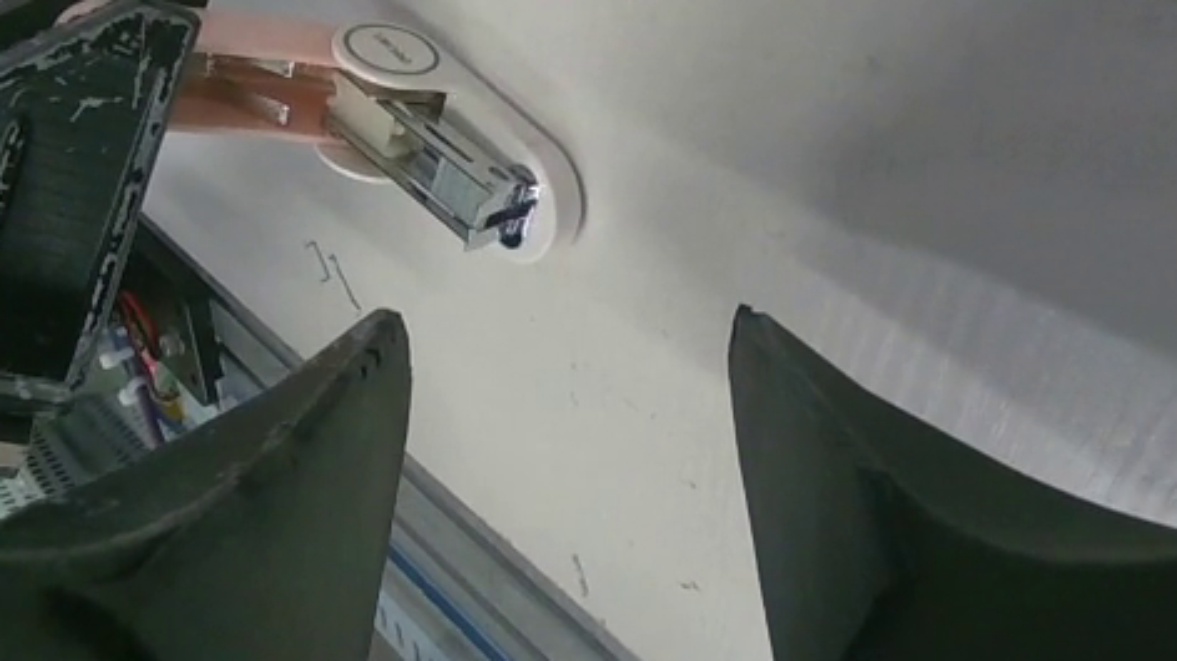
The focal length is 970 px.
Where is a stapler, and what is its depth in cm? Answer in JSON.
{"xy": [372, 96], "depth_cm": 20.8}
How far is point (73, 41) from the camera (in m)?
0.17
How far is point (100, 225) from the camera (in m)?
0.19
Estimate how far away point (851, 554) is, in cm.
8.4
